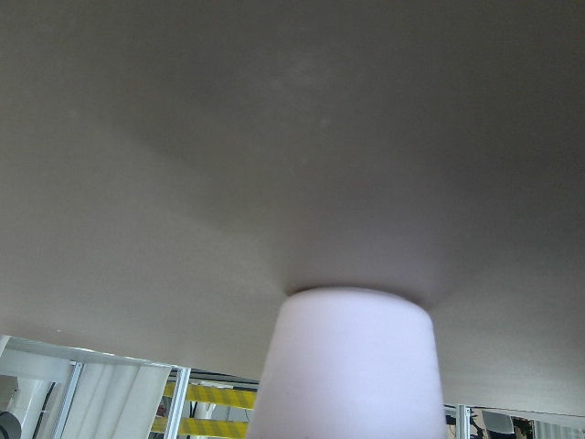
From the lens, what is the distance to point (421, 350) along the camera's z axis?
0.142 metres

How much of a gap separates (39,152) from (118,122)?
0.026 metres

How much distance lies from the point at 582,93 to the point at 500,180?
2.3 cm

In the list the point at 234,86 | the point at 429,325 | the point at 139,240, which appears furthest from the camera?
the point at 429,325

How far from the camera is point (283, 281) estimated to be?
156 mm

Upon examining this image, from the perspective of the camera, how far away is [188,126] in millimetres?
72

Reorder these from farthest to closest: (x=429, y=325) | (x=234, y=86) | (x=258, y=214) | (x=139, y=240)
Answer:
1. (x=429, y=325)
2. (x=139, y=240)
3. (x=258, y=214)
4. (x=234, y=86)

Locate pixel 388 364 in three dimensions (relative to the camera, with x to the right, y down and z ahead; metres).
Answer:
(0.030, 0.045, 0.133)

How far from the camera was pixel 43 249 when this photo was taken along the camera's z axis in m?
0.156

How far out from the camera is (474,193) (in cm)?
8.0

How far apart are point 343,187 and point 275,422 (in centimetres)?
8.4

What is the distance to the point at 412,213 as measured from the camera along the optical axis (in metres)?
0.091

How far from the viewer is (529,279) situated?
0.119 m

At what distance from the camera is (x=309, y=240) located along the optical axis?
0.114 m

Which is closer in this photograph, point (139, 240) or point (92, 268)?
point (139, 240)

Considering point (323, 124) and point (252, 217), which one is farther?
point (252, 217)

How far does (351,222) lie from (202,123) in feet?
0.143

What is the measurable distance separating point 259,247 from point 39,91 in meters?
0.070

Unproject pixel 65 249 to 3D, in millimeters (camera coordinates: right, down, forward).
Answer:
(-82, 10, 152)

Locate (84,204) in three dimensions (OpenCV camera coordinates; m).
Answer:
(-0.054, -0.005, 0.111)

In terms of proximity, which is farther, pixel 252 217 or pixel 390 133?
pixel 252 217

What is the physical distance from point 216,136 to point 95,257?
0.107 m

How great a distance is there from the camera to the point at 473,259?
0.363ft
